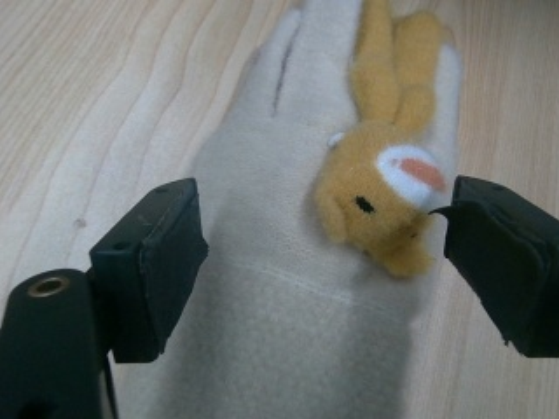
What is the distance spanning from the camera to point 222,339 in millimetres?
109

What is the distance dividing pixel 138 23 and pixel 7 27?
2.17 inches

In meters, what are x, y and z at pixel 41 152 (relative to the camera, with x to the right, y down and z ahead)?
(-0.094, -0.022, 0.154)

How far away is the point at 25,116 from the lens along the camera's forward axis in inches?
6.26

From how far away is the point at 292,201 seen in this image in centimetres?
11.5

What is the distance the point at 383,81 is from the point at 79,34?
0.140 metres

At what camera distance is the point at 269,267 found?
11.2cm

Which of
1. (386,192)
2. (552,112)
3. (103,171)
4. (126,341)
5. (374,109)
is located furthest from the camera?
(552,112)

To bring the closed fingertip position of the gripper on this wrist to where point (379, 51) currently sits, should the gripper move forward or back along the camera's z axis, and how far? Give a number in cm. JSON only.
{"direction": "forward", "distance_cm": 3.6}

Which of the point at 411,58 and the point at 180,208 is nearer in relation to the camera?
the point at 180,208

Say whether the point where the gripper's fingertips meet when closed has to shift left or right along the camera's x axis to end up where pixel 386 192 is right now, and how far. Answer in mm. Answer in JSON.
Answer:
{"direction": "right", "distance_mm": 18}

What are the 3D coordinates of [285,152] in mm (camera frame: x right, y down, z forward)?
(2, -18, 121)

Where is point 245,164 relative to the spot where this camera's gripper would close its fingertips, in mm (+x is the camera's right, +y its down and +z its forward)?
(-22, -10, 17)

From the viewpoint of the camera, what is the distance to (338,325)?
10.8 cm

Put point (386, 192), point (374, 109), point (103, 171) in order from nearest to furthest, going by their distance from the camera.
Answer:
point (386, 192)
point (374, 109)
point (103, 171)

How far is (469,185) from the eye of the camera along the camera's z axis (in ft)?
0.295

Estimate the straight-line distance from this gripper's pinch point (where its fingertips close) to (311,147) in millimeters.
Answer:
19

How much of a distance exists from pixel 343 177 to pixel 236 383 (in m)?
0.065

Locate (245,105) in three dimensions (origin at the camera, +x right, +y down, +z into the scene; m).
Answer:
(-0.012, -0.037, 0.137)

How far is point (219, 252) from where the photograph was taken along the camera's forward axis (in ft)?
0.343

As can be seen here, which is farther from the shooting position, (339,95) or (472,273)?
(339,95)

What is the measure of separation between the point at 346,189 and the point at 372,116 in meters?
0.033

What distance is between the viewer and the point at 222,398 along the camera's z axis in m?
0.107

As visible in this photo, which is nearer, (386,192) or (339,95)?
(386,192)

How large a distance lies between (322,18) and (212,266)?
104 mm

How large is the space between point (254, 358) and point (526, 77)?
0.196 m

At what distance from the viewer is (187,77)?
173mm
